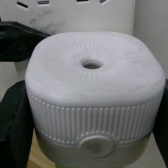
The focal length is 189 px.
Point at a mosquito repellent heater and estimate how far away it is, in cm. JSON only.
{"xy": [94, 86], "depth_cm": 6.6}
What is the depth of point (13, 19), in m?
0.12
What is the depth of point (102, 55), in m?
0.09
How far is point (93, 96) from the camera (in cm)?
6.3
